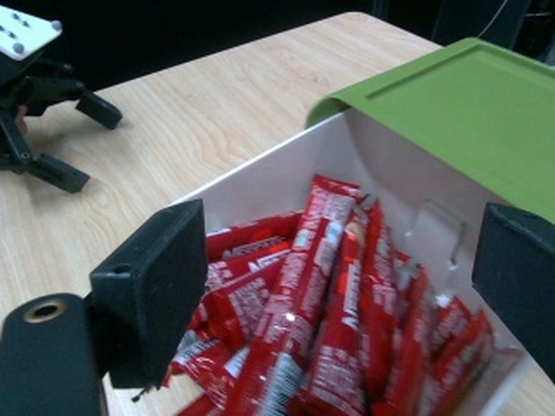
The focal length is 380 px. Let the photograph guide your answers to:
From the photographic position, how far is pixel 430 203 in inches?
8.05

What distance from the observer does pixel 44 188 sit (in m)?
0.352

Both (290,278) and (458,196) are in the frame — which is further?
(458,196)

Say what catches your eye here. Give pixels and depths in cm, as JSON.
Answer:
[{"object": "white box wall", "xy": [283, 174], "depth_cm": 20.1}, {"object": "tilted green lid", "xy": [526, 130], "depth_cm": 17.2}]

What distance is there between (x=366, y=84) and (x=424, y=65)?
0.043 metres

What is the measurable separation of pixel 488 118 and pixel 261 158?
0.376ft

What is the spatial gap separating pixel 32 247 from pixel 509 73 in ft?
1.170

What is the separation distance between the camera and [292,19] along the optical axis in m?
0.977

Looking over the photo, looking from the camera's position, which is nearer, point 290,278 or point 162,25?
point 290,278

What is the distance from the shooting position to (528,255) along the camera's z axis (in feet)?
0.246

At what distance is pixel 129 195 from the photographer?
34.0 centimetres

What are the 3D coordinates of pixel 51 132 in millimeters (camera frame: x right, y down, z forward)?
(-238, -80, 413)

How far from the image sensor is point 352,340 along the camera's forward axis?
13.4 cm

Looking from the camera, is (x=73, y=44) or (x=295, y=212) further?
(x=73, y=44)

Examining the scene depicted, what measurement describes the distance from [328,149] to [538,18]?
180.9cm

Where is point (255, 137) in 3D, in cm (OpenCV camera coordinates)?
(-2.1, -7.2, 39.0)

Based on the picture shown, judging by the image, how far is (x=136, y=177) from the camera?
35.5cm

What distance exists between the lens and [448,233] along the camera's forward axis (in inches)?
8.04
